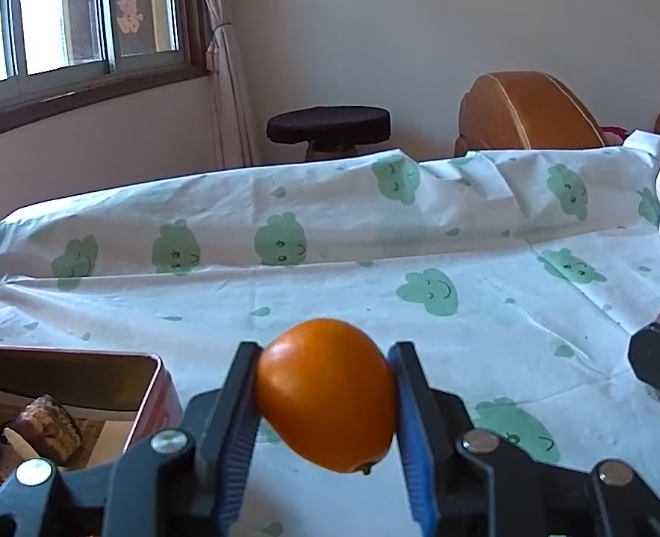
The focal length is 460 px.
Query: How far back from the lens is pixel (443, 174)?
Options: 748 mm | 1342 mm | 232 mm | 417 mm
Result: 417 mm
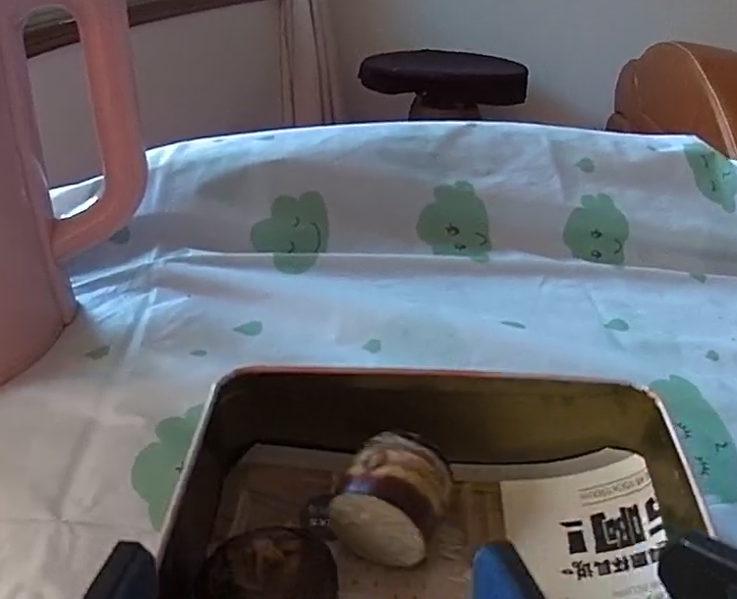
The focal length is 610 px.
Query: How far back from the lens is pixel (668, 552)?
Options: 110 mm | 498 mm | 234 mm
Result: 110 mm
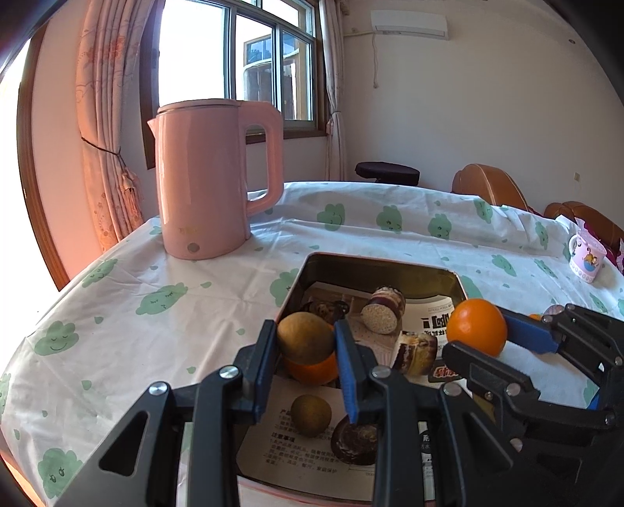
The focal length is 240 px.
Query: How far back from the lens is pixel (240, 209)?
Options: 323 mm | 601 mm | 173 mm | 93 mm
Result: 323 mm
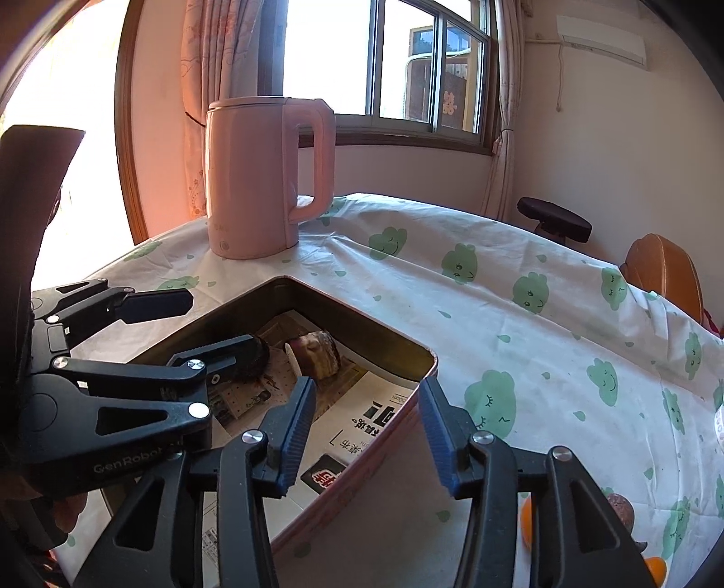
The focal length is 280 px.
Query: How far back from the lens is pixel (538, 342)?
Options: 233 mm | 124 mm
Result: 233 mm
